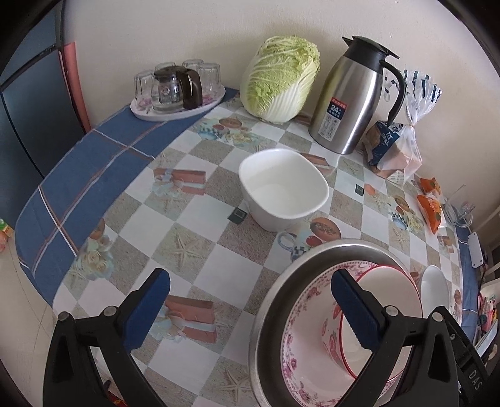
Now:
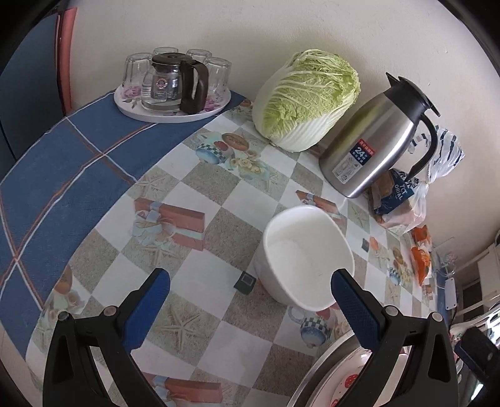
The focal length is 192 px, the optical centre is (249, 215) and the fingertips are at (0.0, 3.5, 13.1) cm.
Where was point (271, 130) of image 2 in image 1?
[256, 108]
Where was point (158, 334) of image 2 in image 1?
[165, 256]
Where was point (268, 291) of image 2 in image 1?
[257, 222]
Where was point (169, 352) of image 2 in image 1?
[172, 271]
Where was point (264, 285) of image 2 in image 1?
[254, 217]
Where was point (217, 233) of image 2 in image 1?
[214, 183]
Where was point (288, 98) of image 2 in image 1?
[260, 79]
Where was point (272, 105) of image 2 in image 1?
[251, 88]
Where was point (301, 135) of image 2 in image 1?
[280, 106]
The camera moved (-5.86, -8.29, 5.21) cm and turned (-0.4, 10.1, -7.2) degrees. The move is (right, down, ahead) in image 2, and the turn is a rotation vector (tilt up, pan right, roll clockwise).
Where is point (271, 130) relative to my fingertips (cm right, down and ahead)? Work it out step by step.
In image 1: (256, 108)
Lens distortion: noticeable, but triangulation still works here
With the camera's turn undone = (256, 108) rotated by (0.4, -10.1, 7.2) degrees = (236, 106)
Disparity in x = 236 - 271 = -35 px
Pixels from centre = 236 - 249 = -13 px
Depth = (focal length * move right - pixels from centre * move ahead) / disparity = (192 * (-5.86) - (-13) * 5.21) / (-35) = (-1125.12 - (-67.73)) / (-35) = -1057.39 / (-35) = 30.2 cm
Right of the camera: about 3.8 cm
Down from the camera: about -14.3 cm
From the fingertips = (right, down, depth) - fingertips = (3.8, -14.3, 30.2) - (0.0, 3.5, 13.1) = (3.8, -17.8, 17.1) cm
If I closed now, would that point be between the fingertips? no
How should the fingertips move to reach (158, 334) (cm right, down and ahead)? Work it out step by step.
In image 1: (165, 256)
Lens distortion: too large to triangulate
Depth by eye: about 14.8 cm
Right of the camera: about -9.0 cm
Down from the camera: about 11.8 cm
From the fingertips = (right, down, depth) - fingertips = (-9.0, 11.8, 14.8) - (0.0, 3.5, 13.1) = (-9.0, 8.3, 1.7) cm
If I closed now, would that point be between the fingertips? no
